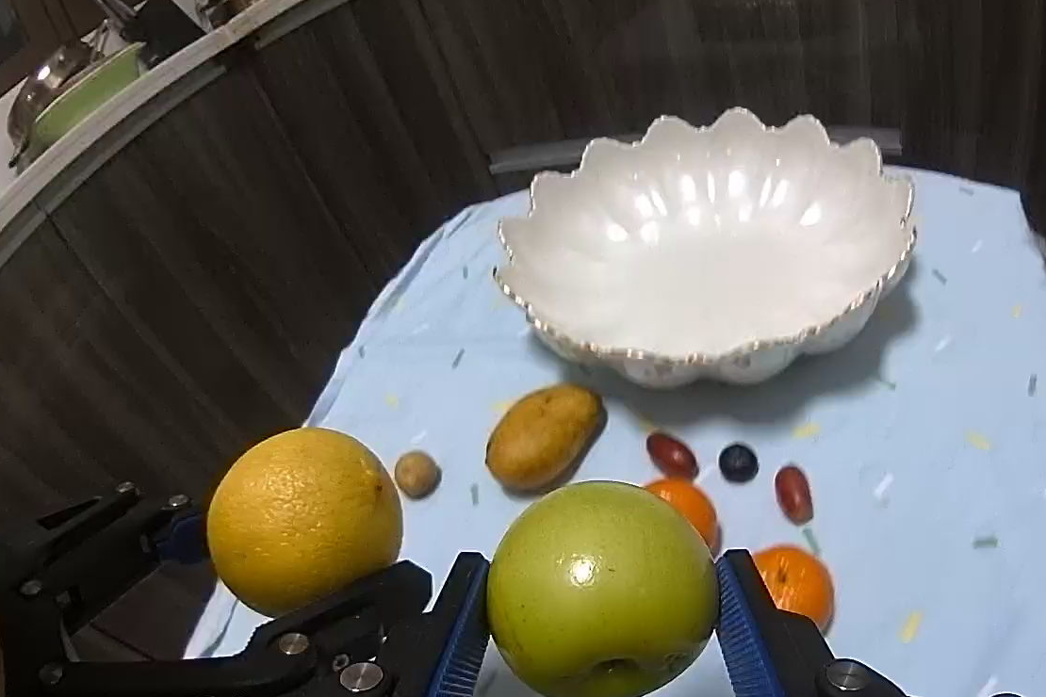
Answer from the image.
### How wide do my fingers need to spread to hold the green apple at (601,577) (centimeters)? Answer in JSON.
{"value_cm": 4.5}

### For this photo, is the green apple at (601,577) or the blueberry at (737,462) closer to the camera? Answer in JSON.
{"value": "green apple"}

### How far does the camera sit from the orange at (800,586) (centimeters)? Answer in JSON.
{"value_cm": 22.3}

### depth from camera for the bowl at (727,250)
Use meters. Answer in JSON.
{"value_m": 0.430}

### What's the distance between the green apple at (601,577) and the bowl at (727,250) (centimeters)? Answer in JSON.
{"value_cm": 37.6}

